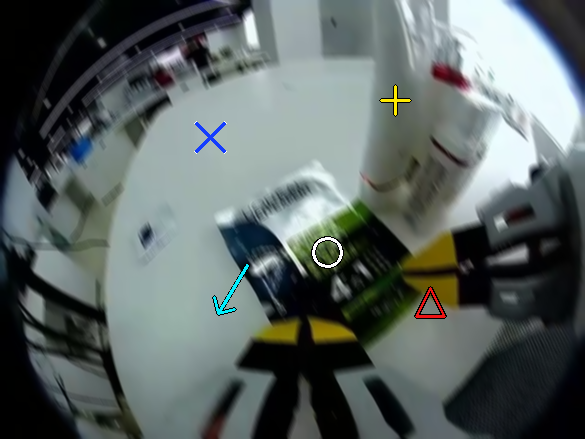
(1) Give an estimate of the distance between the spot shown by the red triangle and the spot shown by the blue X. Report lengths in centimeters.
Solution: Approximately 37.1 cm.
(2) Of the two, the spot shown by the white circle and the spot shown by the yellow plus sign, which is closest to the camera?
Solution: The spot shown by the yellow plus sign.
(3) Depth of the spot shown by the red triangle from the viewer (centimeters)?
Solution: Approximately 11.5 cm.
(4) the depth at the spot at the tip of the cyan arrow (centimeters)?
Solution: Approximately 12.8 cm.
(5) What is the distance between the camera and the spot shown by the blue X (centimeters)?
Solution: Approximately 27.8 cm.
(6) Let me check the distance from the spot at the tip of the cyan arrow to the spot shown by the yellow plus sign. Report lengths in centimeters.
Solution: Approximately 18.2 cm.
